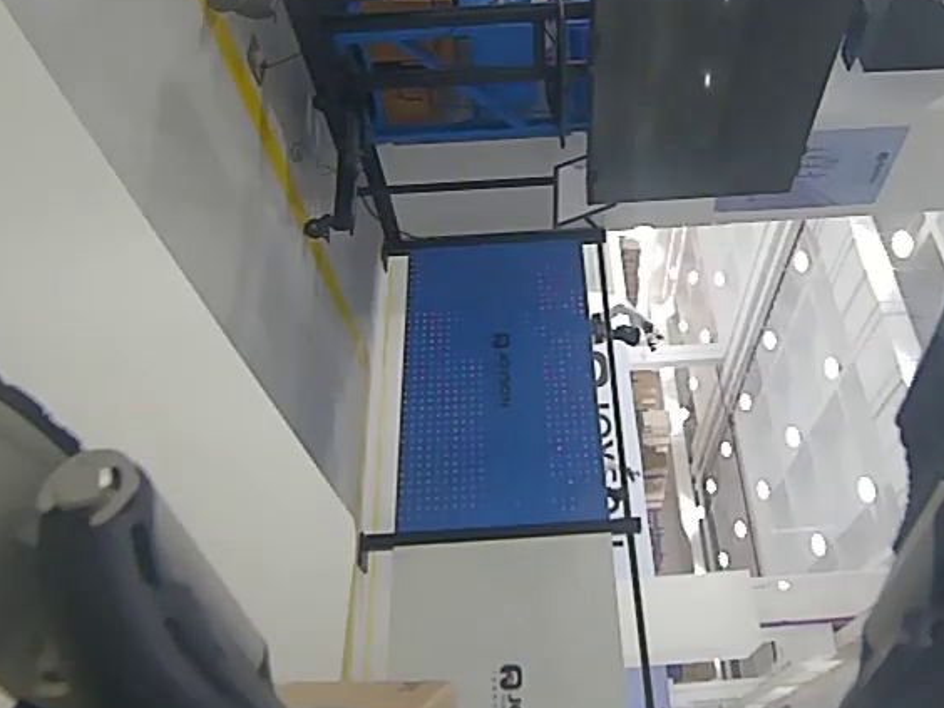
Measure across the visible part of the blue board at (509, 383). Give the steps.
Actual span ≈ 85.7 cm
Edges: (403, 391), (593, 378)
Span in the image = √((593 − 403)² + (391 − 378)²) = 190 px
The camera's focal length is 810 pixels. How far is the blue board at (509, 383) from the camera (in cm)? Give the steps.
Distance = focal length × actual span / span in the image = 810 × 85.7 / 190 = 365.4 cm
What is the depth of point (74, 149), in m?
0.400
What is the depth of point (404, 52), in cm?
306.5
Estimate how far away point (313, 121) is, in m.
2.942
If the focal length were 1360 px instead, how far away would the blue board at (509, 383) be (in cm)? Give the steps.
Distance = focal length × actual span / span in the image = 1360 × 85.7 / 190 = 613.4 cm
